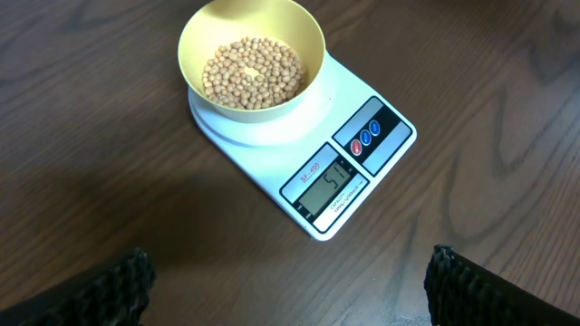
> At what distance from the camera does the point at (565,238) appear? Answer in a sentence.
Along the camera's viewing axis, the point at (565,238) is 0.279 meters out.
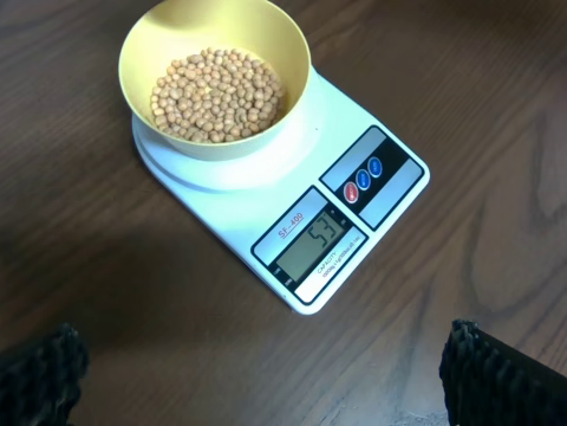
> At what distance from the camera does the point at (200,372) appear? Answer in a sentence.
Along the camera's viewing axis, the point at (200,372) is 0.246 meters out.
